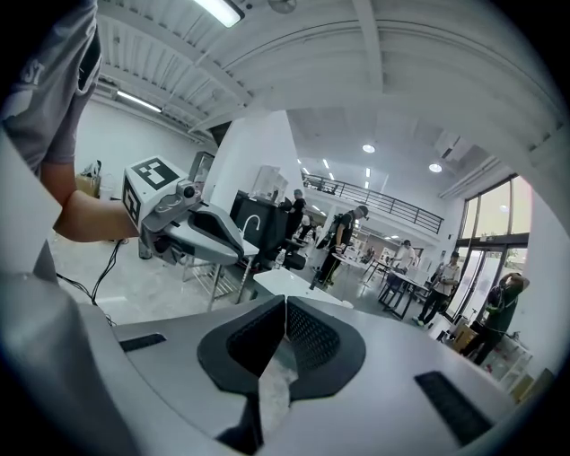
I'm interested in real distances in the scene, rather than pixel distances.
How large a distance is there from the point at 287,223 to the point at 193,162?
9.266 ft

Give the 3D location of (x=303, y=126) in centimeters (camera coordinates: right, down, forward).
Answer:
(90.8, -497.7, 565.5)

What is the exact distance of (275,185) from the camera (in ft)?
10.98

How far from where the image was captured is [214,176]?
2.19m

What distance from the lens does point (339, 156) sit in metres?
6.61

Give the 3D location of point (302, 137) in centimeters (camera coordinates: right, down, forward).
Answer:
(96.0, -488.5, 649.1)

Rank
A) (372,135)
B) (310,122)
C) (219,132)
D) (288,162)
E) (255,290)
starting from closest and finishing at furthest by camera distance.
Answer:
(255,290)
(219,132)
(288,162)
(372,135)
(310,122)

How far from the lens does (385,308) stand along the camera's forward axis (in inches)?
77.33

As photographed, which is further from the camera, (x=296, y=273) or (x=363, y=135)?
(x=363, y=135)

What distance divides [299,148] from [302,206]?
6.28 m

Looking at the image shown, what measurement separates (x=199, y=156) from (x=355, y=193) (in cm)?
643.9

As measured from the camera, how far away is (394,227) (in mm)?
5151

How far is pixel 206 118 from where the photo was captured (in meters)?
2.32

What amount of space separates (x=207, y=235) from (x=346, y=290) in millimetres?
2991

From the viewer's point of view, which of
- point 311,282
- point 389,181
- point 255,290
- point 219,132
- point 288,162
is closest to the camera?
point 255,290

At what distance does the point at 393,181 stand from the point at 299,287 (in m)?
7.97

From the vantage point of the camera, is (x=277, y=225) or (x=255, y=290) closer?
(x=255, y=290)

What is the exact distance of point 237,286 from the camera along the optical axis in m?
1.64

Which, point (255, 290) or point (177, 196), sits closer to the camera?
point (177, 196)

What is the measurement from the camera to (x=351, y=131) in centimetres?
475.8

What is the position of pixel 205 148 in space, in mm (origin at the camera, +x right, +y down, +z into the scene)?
(-2820, -2806, 3977)

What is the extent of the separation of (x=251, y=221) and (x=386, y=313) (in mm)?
2927

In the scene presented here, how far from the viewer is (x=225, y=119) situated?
7.078ft
